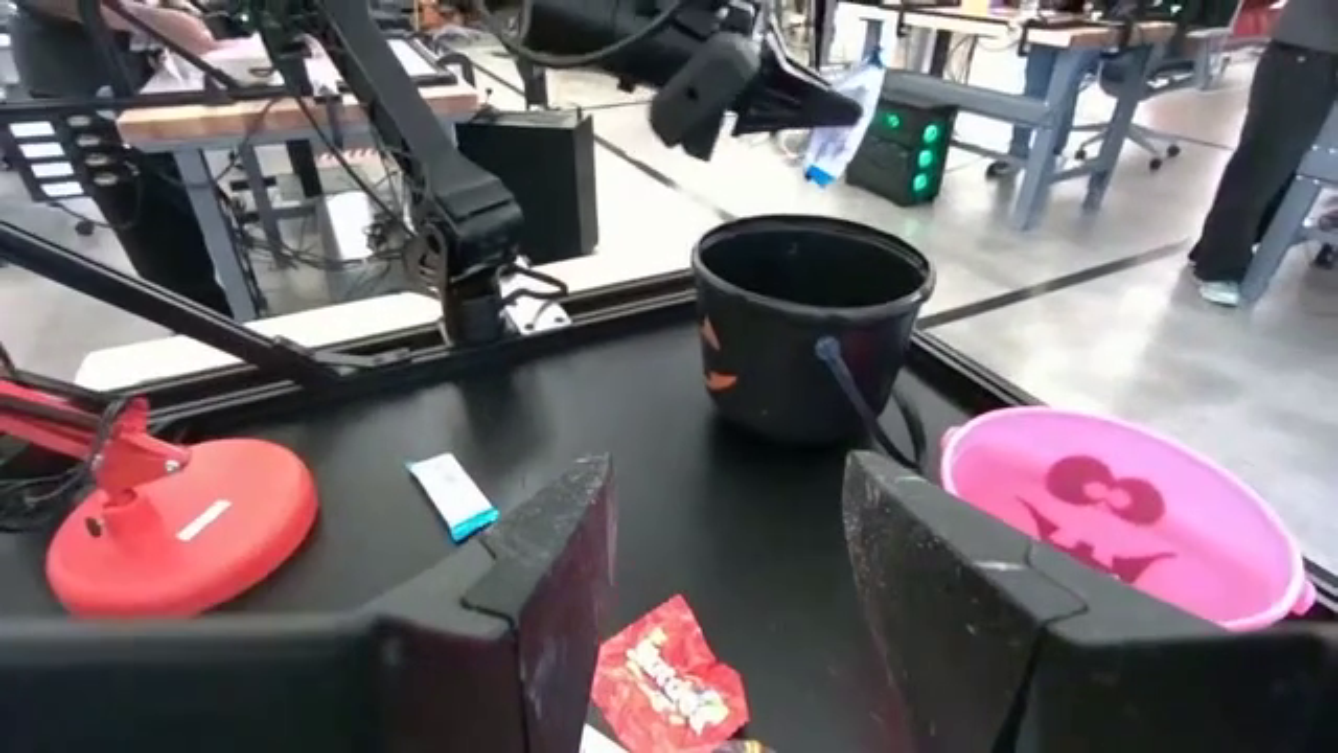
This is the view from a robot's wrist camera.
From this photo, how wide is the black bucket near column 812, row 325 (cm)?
15.0cm
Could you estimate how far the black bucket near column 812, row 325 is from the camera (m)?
0.436m
